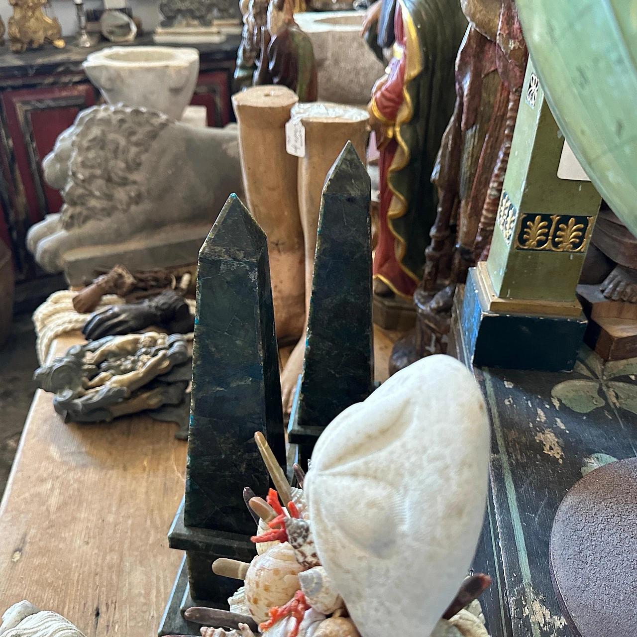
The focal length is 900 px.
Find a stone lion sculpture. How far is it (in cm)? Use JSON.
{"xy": [134, 190], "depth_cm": 198.7}
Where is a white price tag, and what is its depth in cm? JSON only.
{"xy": [295, 138], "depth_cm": 150.6}
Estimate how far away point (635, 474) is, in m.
1.081
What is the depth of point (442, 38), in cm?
148.8
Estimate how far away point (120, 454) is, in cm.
155.9
